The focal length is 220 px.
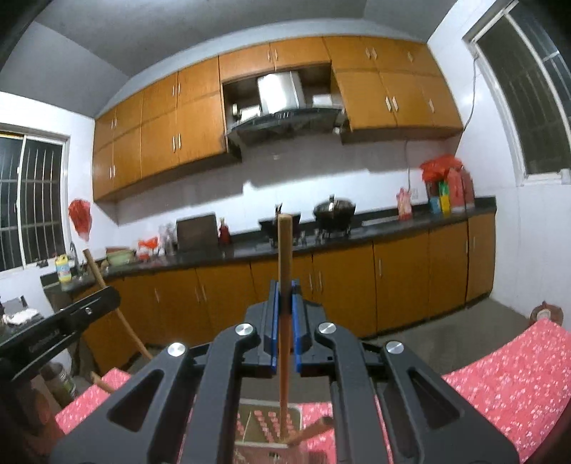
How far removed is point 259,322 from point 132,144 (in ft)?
7.00

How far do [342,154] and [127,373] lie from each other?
2.55m

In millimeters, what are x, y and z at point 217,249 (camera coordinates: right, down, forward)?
(-522, 128, 1650)

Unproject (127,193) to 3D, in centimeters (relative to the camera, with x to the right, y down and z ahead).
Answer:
(-161.9, -40.0, 180.8)

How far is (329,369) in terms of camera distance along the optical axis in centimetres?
6.2

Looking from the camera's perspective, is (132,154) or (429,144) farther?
(429,144)

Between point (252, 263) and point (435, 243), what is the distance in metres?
1.19

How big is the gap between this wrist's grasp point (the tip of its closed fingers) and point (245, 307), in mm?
1304

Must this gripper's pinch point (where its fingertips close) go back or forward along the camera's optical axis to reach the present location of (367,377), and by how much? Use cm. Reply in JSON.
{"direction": "back", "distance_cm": 7.9}

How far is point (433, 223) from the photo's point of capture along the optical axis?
3.904 feet

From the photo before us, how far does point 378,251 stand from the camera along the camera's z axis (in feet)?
4.05

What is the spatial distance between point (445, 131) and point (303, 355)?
84.00 inches

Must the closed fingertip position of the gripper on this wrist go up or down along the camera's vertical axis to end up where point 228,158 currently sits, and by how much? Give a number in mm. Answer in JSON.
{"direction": "up", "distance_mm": 622}

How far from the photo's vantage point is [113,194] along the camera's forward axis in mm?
1660

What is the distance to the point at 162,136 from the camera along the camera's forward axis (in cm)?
147.6

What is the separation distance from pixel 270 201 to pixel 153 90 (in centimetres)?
156.8

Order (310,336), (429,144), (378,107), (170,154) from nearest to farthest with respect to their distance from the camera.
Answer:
(310,336) → (378,107) → (170,154) → (429,144)

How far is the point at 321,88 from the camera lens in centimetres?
168.9

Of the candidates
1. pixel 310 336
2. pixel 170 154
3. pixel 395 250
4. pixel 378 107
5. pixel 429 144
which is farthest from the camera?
pixel 429 144

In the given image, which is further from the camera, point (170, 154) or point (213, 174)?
point (213, 174)

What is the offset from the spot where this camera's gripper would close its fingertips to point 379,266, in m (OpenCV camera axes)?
(0.580, 0.166, 1.112)

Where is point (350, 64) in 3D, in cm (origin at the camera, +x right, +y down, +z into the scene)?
(52.3, -133.2, 130.3)

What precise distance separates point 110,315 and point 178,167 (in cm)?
128.6

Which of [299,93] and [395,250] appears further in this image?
[299,93]

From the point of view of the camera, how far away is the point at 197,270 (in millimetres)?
1330

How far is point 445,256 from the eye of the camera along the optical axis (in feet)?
3.92

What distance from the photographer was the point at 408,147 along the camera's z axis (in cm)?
167.8
